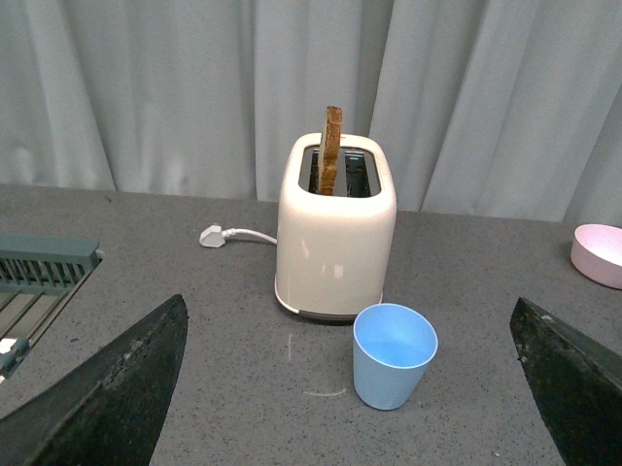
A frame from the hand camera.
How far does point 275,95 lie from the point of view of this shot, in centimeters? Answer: 62.3 cm
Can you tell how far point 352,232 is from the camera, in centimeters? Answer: 40.3 cm
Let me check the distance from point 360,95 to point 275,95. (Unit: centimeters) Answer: 13.7 cm
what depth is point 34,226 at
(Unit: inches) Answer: 24.9 in
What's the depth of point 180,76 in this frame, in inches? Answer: 24.5 in
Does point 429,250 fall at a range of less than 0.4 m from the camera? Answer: no
